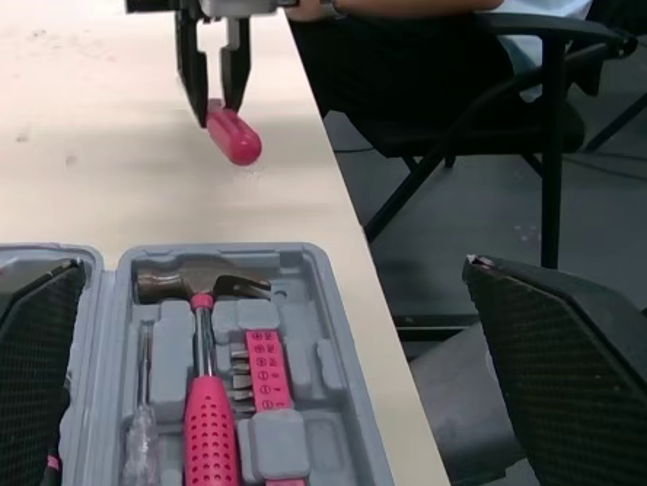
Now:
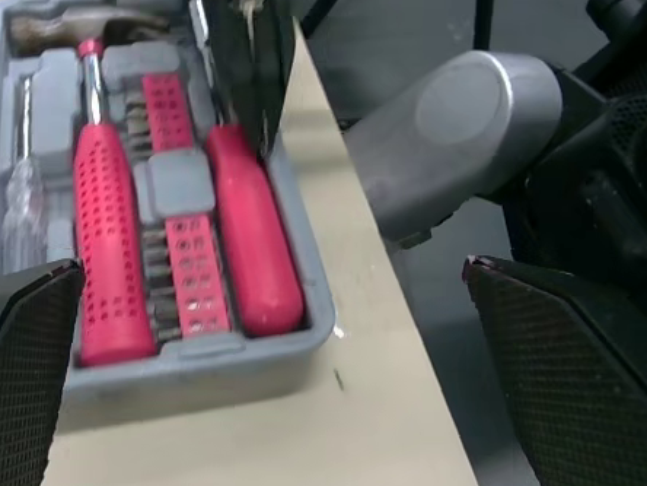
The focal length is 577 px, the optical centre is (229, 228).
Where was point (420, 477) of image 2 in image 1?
out of view
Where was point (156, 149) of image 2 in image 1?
[258, 407]
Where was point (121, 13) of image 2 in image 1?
[230, 271]
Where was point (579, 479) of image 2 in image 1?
on the gripper
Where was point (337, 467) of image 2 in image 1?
out of view
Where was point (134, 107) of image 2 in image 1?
[239, 360]
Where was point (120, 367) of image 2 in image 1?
out of view
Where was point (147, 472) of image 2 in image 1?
out of view
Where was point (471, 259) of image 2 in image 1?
on the gripper
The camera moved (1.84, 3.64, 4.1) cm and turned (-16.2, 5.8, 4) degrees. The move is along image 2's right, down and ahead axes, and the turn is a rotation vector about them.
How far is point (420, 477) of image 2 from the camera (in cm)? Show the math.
Match in image 1: out of view, so can't triangulate
Estimated depth ≈ 17.8 cm
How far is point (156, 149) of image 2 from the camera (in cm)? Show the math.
Match in image 1: (258, 407)
Lens distortion: small
With the camera's turn undone = (258, 407) rotated by (16.2, -5.8, -4) degrees = (206, 238)
Disparity in y = 238 − 149 = 89 px
Pixels from centre = 238 − 228 = 10 px
Depth = (focal length × move down − pixels from centre × move ahead) ÷ disparity = (577 × 3.64 − 10 × 4.1) ÷ 89 = (2100.28 − 41) ÷ 89 = 2059.28 ÷ 89 = 23.1 cm
